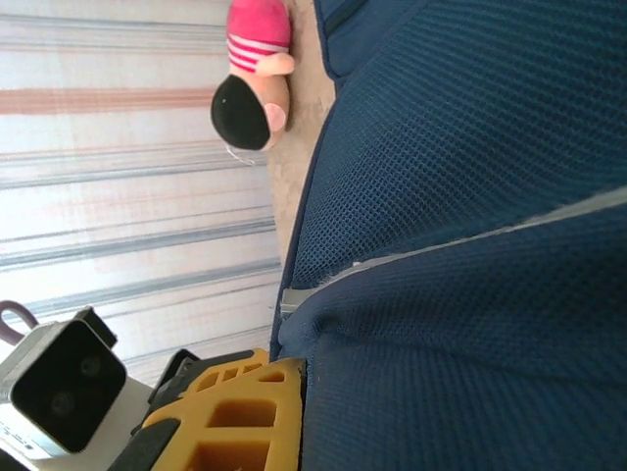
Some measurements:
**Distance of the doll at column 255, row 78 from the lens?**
roughly 43.9 centimetres

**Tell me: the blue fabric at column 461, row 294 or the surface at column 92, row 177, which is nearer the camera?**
the blue fabric at column 461, row 294

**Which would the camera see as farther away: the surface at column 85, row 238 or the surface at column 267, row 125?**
the surface at column 85, row 238

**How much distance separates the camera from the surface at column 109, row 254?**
roughly 59.2 centimetres

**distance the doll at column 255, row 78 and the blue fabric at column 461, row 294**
roughly 42.7 centimetres

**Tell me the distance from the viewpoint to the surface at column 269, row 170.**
roughly 60.4 centimetres

